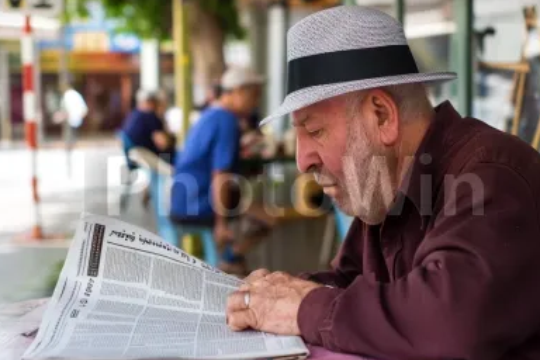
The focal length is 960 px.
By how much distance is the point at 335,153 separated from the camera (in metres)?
1.74

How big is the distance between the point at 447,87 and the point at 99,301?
164 inches

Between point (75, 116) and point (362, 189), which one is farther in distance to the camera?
point (75, 116)

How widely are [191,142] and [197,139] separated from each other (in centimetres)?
5

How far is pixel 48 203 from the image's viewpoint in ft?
41.4

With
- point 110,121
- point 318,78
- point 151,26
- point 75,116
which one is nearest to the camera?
point 318,78

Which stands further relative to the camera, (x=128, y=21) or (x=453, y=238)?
(x=128, y=21)

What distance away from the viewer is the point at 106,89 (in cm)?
3886

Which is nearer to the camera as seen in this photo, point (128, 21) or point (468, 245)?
point (468, 245)

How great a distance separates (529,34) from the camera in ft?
13.8

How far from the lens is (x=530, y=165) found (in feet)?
5.19

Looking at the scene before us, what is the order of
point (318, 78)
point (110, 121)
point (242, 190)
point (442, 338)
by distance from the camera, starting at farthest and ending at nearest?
point (110, 121) > point (242, 190) > point (318, 78) > point (442, 338)

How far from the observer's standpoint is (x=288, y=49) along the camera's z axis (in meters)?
1.80

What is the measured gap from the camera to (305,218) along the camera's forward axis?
1010 centimetres

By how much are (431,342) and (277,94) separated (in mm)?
18661

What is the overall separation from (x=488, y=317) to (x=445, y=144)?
0.40m

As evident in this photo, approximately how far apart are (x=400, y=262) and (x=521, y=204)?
335 mm

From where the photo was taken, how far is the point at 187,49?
9.84 meters

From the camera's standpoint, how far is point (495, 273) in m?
1.41

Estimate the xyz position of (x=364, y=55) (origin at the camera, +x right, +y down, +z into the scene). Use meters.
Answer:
(0.17, -0.22, 1.70)

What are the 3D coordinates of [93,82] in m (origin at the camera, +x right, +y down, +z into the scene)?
(-7.05, -3.91, 38.72)

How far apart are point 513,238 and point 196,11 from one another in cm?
1182

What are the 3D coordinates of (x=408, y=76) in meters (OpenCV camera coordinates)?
(0.25, -0.18, 1.70)
